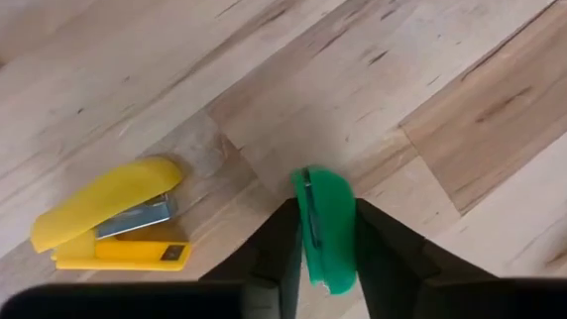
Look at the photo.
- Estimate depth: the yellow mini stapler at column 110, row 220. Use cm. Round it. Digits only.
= 9
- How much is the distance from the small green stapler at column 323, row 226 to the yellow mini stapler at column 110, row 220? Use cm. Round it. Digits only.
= 6
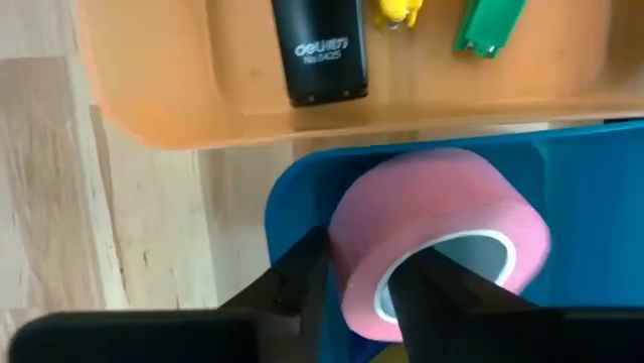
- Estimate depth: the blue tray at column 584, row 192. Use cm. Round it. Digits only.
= 14
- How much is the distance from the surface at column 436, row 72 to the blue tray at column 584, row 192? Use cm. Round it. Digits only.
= 8
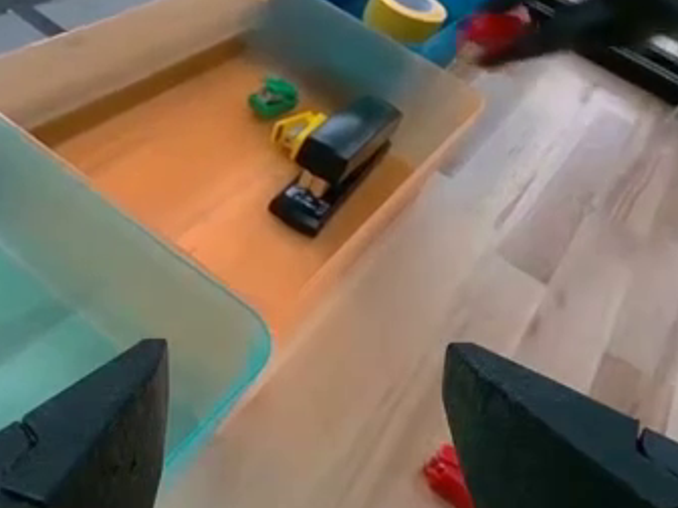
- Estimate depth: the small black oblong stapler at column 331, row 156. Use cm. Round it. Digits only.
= 36
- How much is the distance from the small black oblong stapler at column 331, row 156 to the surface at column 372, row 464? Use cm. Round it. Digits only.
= 16
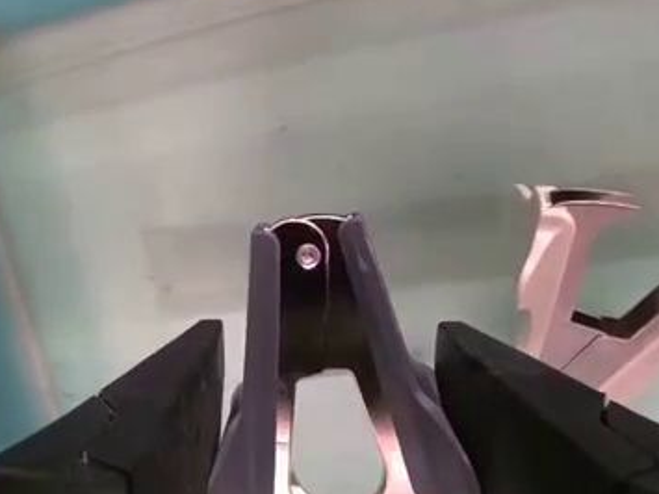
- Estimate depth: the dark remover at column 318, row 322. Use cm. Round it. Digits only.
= 11
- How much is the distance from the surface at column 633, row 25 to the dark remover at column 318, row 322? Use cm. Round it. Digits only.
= 9
